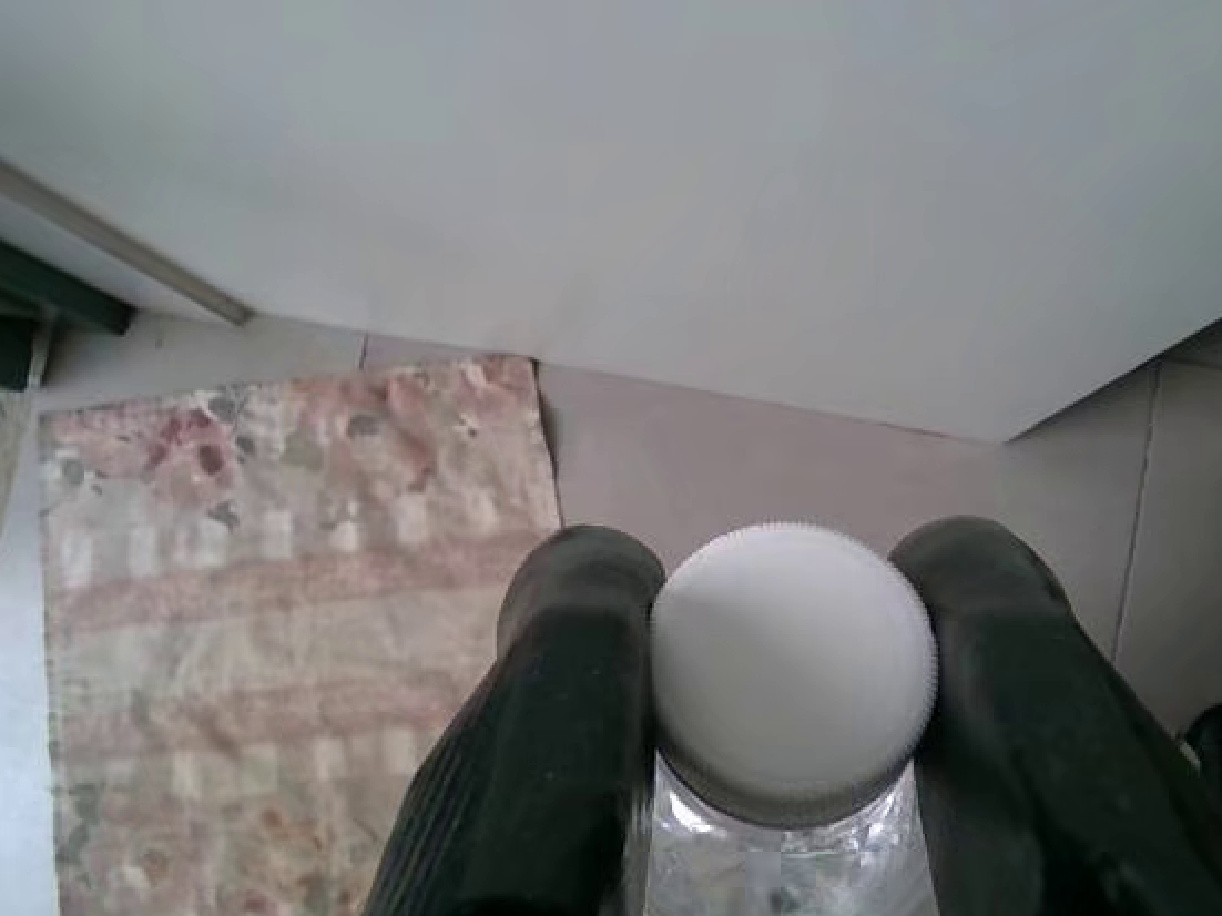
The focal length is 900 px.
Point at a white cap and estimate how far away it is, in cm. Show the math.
Location: (790, 637)
Edges: (793, 524), (793, 826)
Size in pixels = 826 − 524 = 302 px
True size ≈ 2.7 cm
Depth = focal length × true size ÷ size in pixels = 900 × 2.7 ÷ 302 = 8.0 cm
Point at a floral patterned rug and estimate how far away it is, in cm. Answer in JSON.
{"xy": [282, 560], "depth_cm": 67.0}
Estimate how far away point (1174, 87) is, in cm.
21.5
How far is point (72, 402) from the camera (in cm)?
68.8
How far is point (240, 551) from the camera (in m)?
0.672
